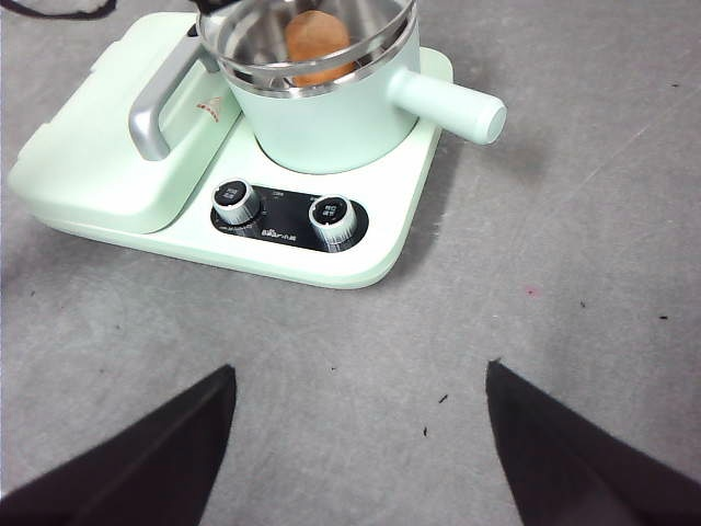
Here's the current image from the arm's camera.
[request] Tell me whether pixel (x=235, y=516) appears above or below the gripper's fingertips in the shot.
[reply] below
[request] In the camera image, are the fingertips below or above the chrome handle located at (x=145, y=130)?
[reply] below
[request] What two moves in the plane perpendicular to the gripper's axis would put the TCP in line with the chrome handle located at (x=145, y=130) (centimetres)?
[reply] left: 16.6 centimetres, then up: 2.7 centimetres
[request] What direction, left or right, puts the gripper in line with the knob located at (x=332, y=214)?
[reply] left
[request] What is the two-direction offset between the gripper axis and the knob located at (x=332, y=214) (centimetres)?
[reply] left: 2.0 centimetres, then down: 2.6 centimetres
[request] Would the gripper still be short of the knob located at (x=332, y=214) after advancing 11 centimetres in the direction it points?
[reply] yes
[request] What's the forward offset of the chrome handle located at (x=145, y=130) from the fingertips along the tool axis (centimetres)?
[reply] roughly 29.2 centimetres
